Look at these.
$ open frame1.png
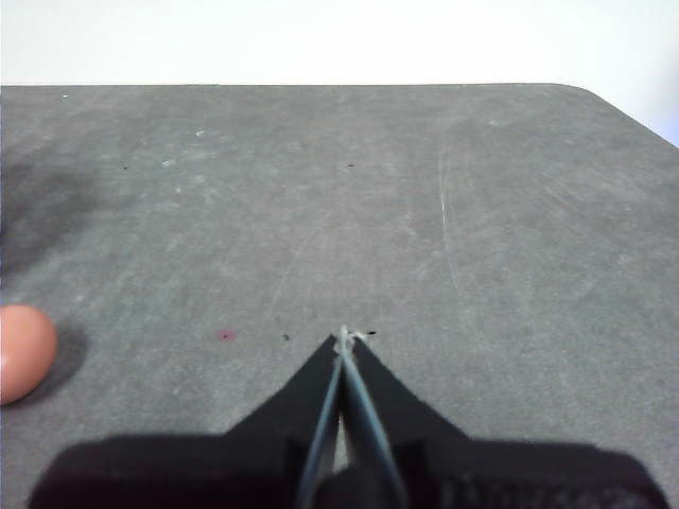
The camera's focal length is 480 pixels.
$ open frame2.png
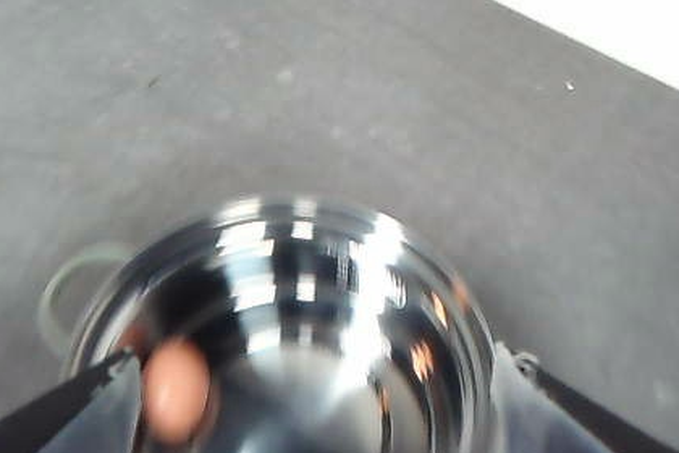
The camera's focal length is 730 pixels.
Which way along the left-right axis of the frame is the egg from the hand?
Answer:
left
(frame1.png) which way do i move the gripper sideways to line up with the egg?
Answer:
left
